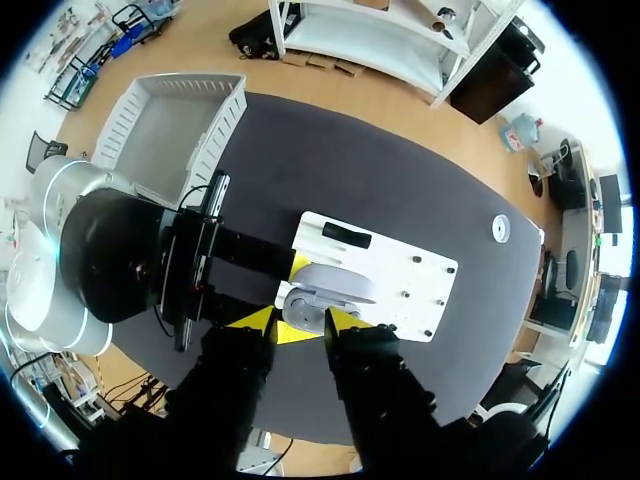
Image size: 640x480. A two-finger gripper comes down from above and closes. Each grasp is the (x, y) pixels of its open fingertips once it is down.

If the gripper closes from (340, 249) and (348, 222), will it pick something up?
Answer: Yes

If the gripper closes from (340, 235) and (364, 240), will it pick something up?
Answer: No

